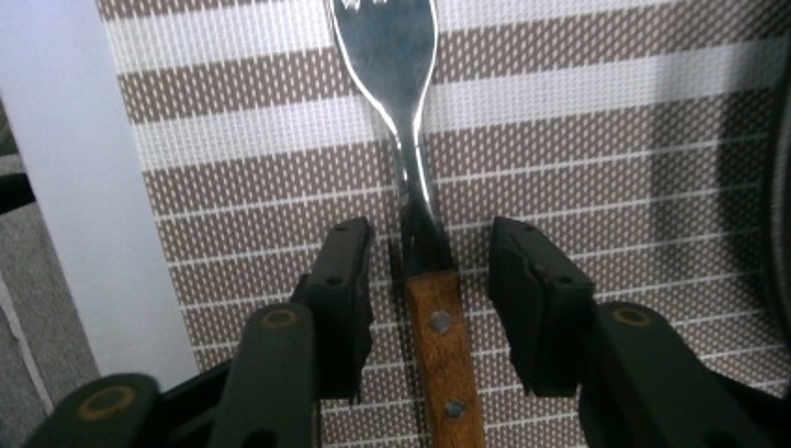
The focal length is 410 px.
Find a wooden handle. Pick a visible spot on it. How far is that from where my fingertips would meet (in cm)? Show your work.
Where the fingertips would meet: pixel (426, 255), depth: about 11.2 cm
Wooden handle: pixel (431, 288), depth: about 9.1 cm
Ahead = object depth - fingertip depth = 9.1 - 11.2 = -2.1 cm
Right of the fingertips: about -0.1 cm
Down from the fingertips: about 0.6 cm
Straight-line distance = sqrt(ahead^2 + right^2 + down^2) = sqrt((-2.1)^2 + (-0.1)^2 + 0.6^2) = 2.2 cm
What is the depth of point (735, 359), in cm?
12.2
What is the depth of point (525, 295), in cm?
7.6
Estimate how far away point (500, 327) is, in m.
0.116
